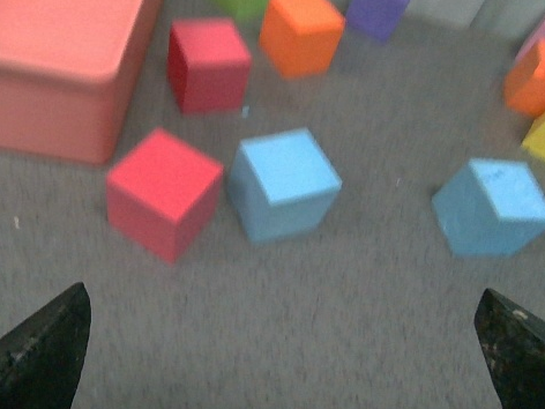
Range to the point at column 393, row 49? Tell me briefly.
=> It's roughly 59.6 centimeters from the lens.
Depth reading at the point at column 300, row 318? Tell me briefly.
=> It's 33.8 centimeters away.
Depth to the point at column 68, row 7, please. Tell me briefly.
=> Roughly 48.3 centimeters from the viewpoint.
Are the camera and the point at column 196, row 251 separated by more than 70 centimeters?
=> No
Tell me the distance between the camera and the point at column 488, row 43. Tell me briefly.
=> Somewhere near 66.9 centimeters.
